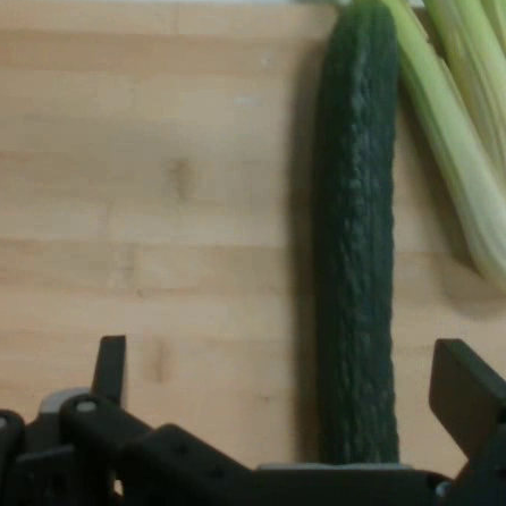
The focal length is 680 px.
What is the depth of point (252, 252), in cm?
35.4
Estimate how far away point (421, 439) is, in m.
0.34
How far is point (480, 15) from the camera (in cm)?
34.2
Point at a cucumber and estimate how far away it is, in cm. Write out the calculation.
Position in the image: (359, 83)
Edge pixels: (313, 229), (391, 229)
Size in the image = 391 - 313 = 78 px
True size: about 3.6 cm
Depth = focal length * true size / size in the image = 680 * 3.6 / 78 = 31.4 cm
